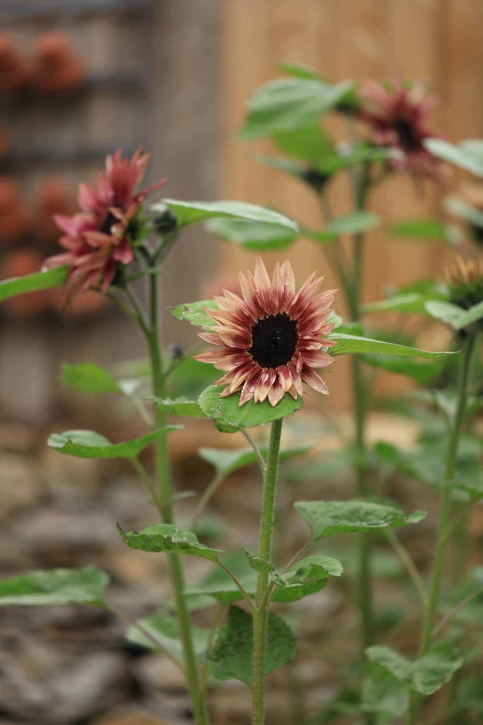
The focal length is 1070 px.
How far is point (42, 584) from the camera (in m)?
1.003
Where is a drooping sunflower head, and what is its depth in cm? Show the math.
Position in the image: (270, 335)
Edges: (240, 404), (314, 272)
Span in pixels = √((314 − 240)² + (404 − 272)²) = 151 px
Actual span ≈ 11.1 cm
Distance = focal length × actual span / span in pixels = 1070 × 11.1 / 151 = 78.7 cm
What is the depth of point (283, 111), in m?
1.280
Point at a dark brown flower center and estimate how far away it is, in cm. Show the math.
Position in the image: (274, 340)
Edges: (261, 367), (286, 313)
Span in pixels = √((286 − 261)² + (367 − 313)²) = 60 px
Actual span ≈ 4.4 cm
Distance = focal length × actual span / span in pixels = 1070 × 4.4 / 60 = 78.5 cm
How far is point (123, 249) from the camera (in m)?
0.920
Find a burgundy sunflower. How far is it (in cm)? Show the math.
Position in the image: (101, 225)
Edges: (67, 302), (139, 148)
Span in pixels = √((139 − 67)² + (302 − 148)²) = 170 px
Actual span ≈ 15.0 cm
Distance = focal length × actual span / span in pixels = 1070 × 15.0 / 170 = 94.4 cm
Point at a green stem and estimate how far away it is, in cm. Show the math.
Position in the image: (360, 435)
Edges: (360, 174), (369, 722)
Span in pixels = √((369 − 360)² + (722 − 174)²) = 548 px
Actual span ≈ 68.9 cm
Distance = focal length × actual span / span in pixels = 1070 × 68.9 / 548 = 134.5 cm
